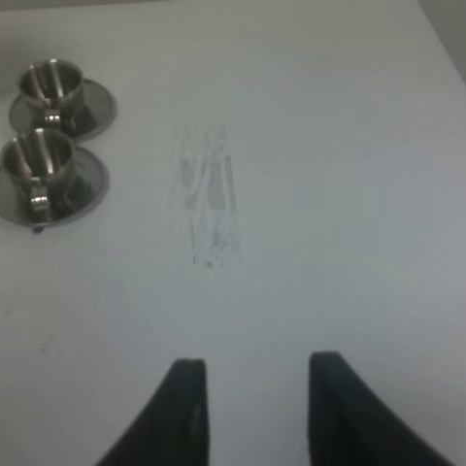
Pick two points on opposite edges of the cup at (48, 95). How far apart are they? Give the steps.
True span ≈ 5.0 cm
Edge pixels: (24, 96), (84, 94)
Span in the image = √((84 − 24)² + (96 − 94)²) = 60 px
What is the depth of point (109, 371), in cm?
38.8
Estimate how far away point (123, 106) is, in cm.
56.6
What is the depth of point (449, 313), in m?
0.420
